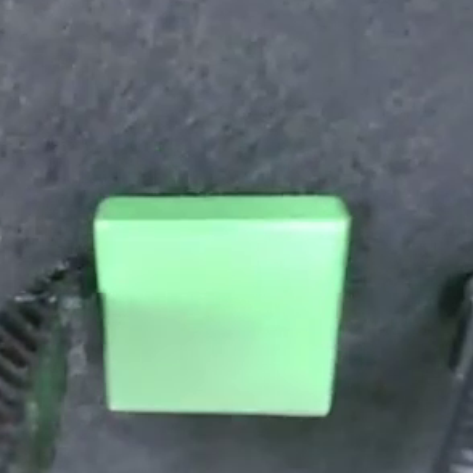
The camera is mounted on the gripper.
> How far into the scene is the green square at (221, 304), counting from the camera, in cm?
Its depth is about 12.1 cm.
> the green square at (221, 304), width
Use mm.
About 39 mm, judging by the image.
